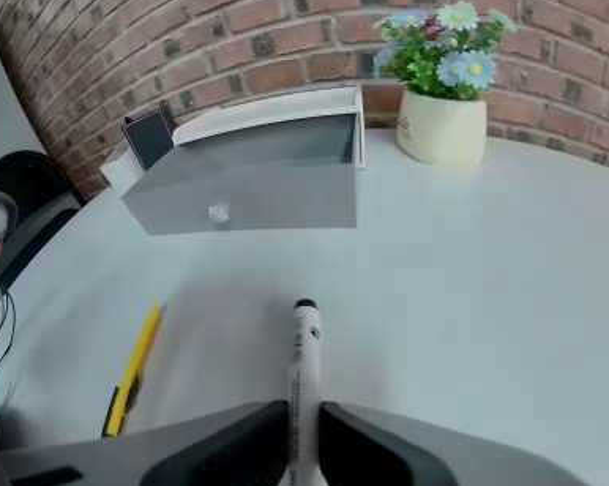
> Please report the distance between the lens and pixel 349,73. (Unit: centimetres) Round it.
38 cm
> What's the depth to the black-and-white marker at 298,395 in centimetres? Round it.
10 cm
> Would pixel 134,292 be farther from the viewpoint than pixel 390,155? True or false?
false
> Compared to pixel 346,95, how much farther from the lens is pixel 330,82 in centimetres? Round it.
9 cm
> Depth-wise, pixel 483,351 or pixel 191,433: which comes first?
pixel 191,433
